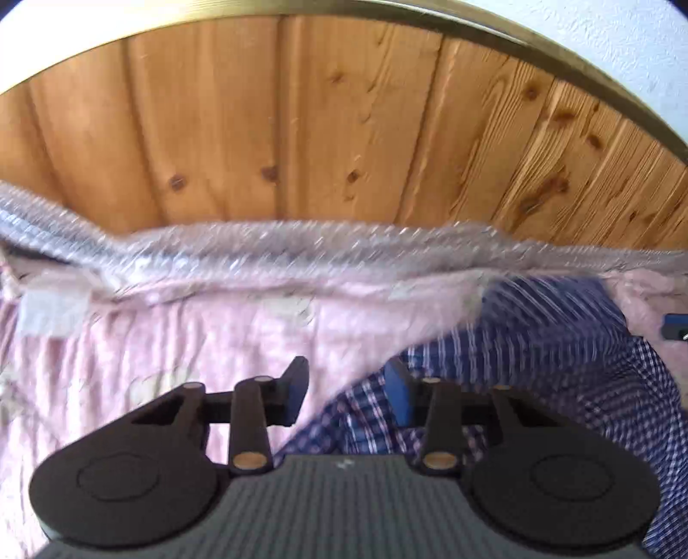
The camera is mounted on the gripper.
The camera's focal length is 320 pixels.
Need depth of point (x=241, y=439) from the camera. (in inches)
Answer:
2.7
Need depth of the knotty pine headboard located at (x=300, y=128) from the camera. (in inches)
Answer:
10.8
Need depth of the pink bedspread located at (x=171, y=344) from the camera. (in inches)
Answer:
9.9
